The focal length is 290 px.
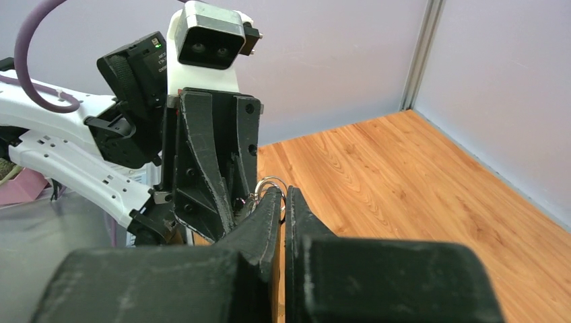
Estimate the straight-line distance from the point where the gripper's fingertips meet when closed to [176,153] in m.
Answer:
0.101

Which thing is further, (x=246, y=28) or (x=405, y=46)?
(x=405, y=46)

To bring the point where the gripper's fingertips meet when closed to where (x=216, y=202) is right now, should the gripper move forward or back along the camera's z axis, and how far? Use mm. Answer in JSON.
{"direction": "forward", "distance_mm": 42}

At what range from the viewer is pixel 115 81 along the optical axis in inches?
10.11

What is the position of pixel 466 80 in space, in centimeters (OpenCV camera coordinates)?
(46.9, -20.2, 72.8)

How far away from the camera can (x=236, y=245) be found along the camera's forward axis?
0.251ft

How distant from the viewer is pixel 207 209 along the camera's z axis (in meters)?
0.207

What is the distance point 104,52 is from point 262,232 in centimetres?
65.9

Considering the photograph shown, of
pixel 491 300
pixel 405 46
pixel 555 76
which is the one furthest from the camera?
pixel 405 46

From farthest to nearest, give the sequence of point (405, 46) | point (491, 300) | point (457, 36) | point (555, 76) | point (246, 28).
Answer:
point (405, 46) > point (457, 36) > point (555, 76) > point (246, 28) > point (491, 300)

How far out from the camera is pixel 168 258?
0.110ft

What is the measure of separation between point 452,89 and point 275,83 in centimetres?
48.1

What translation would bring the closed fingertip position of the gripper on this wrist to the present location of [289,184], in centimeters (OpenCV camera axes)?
(2.3, 4.2, 54.2)

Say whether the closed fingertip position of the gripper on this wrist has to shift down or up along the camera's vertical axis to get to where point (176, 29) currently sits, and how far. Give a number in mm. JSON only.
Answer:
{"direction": "up", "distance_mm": 116}

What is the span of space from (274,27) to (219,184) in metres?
0.575

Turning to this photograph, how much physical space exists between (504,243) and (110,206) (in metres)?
0.709

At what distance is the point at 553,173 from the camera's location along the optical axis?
0.593m

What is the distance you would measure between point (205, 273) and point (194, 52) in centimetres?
20.1

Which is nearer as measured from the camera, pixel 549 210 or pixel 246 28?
pixel 246 28

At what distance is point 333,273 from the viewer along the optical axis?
0.105ft

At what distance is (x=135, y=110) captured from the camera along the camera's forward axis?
0.275 m

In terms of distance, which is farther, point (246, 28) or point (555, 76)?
point (555, 76)

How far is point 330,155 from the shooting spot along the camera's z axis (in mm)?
760

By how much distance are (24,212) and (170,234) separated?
447 millimetres

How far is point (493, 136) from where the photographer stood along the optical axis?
69.7 cm

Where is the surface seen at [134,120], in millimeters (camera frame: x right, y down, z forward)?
(-148, -39, 288)

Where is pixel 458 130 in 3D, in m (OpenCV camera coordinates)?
(0.484, -0.080, 0.791)
